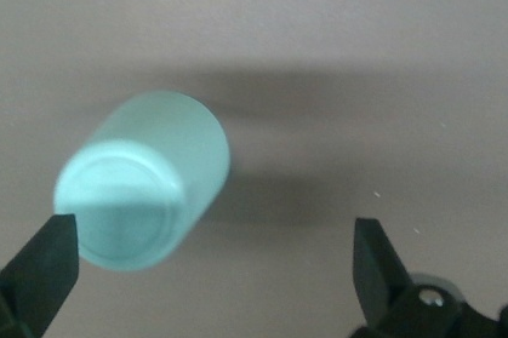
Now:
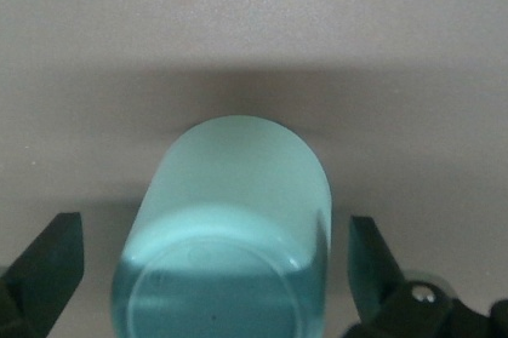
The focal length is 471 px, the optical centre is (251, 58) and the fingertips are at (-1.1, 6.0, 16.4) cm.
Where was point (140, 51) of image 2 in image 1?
[91, 43]
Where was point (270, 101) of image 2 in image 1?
[187, 81]
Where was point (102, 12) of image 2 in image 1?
[63, 14]
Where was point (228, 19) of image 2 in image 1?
[155, 20]
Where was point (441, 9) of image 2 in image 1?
[309, 14]
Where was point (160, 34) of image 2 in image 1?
[106, 30]
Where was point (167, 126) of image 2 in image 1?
[114, 99]
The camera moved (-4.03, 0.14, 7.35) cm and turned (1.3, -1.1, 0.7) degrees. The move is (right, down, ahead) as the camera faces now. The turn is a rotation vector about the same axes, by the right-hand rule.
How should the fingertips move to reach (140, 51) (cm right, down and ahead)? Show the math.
Match in image 1: (91, 43)
Lens distortion: small
With the camera's turn undone = (91, 43) rotated by (-1.3, 1.1, -0.7) degrees = (101, 56)
Parallax in x = 101 − 140 = -39 px
Pixels from centre = 101 − 251 = -150 px
Depth = (focal length × move right − pixels from centre × move ahead) ÷ parallax = (471 × (-4.03) − (-150) × 7.35) ÷ (-39) = (-1898.13 − (-1102.5)) ÷ (-39) = -795.63 ÷ (-39) = 20.4 cm
Right of the camera = (x − centre x) × depth ÷ focal length = (140 − 251) × 20.4 ÷ 471 = -4.8 cm
Down from the camera = (y − centre y) × depth ÷ focal length = (51 − 58) × 20.4 ÷ 471 = -0.3 cm
From the fingertips = (right, down, depth) − fingertips = (-4.8, -0.3, 20.4) − (-1.1, 6.0, 16.4) = (-3.7, -6.3, 4.0) cm
Between the fingers? no
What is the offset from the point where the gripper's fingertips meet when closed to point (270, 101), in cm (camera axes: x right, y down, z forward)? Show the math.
Match in image 1: (187, 81)
Lens distortion: small
With the camera's turn undone = (187, 81) rotated by (-1.3, 1.1, -0.7) degrees = (196, 92)
Parallax in x = 196 − 270 = -74 px
Pixels from centre = 196 − 251 = -55 px
Depth = (focal length × move right − pixels from centre × move ahead) ÷ parallax = (471 × (-4.03) − (-55) × 7.35) ÷ (-74) = (-1898.13 − (-404.25)) ÷ (-74) = -1493.88 ÷ (-74) = 20.2 cm
Right of the camera = (x − centre x) × depth ÷ focal length = (270 − 251) × 20.2 ÷ 471 = 0.8 cm
Down from the camera = (y − centre y) × depth ÷ focal length = (101 − 58) × 20.2 ÷ 471 = 1.8 cm
From the fingertips = (right, down, depth) − fingertips = (0.8, 1.8, 20.2) − (-1.1, 6.0, 16.4) = (1.9, -4.2, 3.8) cm
Between the fingers? no
